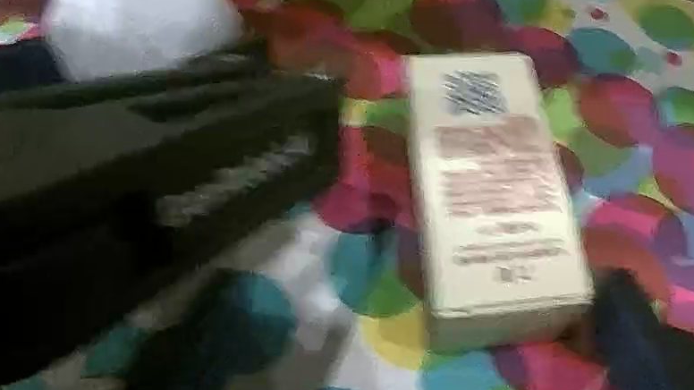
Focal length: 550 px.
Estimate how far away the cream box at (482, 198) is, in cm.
10.7
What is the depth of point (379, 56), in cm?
16.7
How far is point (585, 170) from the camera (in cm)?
14.3
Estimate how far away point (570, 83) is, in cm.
16.2
